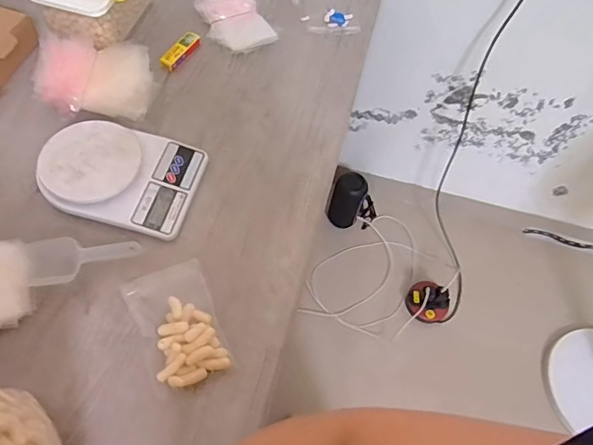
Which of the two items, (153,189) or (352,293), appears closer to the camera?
(153,189)

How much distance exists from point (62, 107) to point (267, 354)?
0.489 metres

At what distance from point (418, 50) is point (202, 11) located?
582 mm

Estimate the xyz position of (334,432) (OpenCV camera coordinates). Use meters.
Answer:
(0.022, 0.124, 0.276)

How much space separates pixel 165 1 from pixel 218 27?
151 mm

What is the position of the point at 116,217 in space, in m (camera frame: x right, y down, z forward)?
(-0.243, -0.007, 0.618)

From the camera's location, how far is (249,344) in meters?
0.571

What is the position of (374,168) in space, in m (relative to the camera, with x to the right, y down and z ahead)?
(0.262, -0.182, 1.575)

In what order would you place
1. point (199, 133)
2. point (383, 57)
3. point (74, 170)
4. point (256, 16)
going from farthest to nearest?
point (383, 57) → point (256, 16) → point (199, 133) → point (74, 170)

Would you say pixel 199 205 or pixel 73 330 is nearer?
pixel 73 330

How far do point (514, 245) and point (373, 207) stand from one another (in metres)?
0.602

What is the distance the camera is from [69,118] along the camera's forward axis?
0.714 metres

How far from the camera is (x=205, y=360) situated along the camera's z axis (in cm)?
54.6

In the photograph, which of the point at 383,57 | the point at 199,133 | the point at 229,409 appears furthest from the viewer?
the point at 383,57

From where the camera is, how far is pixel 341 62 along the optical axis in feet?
2.779

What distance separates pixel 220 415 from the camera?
0.532 meters

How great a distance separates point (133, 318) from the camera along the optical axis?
565mm

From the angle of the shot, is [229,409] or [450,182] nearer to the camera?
[229,409]

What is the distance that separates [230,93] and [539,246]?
141.2 centimetres

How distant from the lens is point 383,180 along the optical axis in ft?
5.237

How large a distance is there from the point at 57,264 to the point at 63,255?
0.013m

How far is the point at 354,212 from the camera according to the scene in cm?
152.3

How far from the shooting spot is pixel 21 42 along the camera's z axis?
29.04 inches
